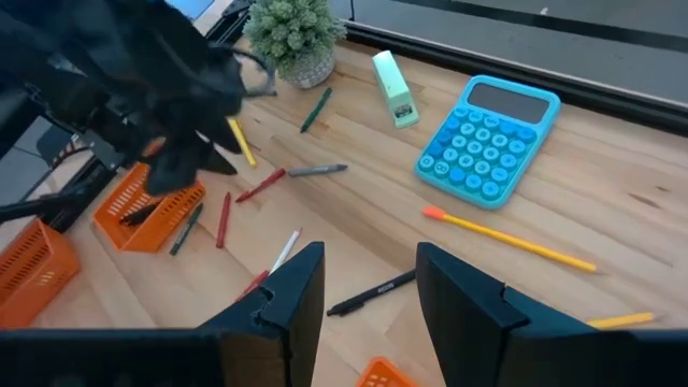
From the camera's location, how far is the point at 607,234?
13.18 inches

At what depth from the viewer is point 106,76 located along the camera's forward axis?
273mm

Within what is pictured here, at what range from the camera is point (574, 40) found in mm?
1426

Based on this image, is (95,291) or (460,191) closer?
(460,191)

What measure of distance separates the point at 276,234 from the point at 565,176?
350mm

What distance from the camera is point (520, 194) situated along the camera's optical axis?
1.248ft

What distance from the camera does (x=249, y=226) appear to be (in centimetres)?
49.0

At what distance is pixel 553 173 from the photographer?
0.378m

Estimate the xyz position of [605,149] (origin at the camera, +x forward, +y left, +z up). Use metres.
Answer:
(0.370, -0.286, 0.050)

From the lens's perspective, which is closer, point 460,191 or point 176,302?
point 460,191

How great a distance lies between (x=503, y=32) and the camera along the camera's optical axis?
157.2 cm

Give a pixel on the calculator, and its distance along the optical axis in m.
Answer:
(489, 140), 0.398 m

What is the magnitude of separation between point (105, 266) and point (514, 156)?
617mm

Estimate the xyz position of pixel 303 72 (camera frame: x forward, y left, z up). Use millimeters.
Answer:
(525, 55, 187)

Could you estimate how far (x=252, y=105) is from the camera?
60.8cm

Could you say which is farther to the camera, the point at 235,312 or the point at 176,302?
the point at 176,302

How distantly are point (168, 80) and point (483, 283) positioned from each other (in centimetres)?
26.8

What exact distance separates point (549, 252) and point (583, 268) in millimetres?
30
